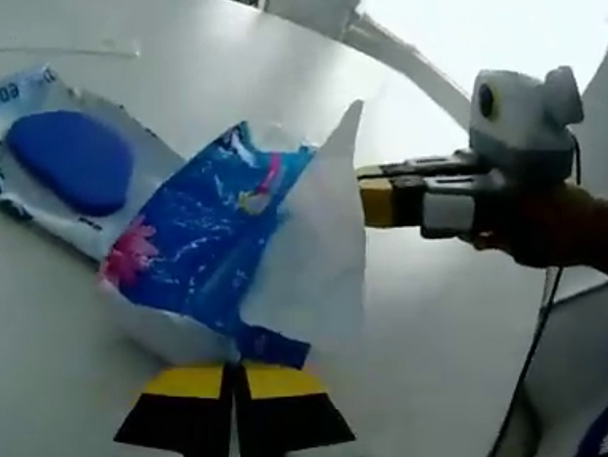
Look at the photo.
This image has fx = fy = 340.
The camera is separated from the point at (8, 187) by 6.1 inches.
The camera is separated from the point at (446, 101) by 77.3 inches.
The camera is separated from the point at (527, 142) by 6.6 inches.
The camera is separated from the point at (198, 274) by 4.4 inches.
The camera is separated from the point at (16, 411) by 3.8 inches.
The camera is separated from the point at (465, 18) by 68.2 inches.
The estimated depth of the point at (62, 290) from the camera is 5.8 inches.
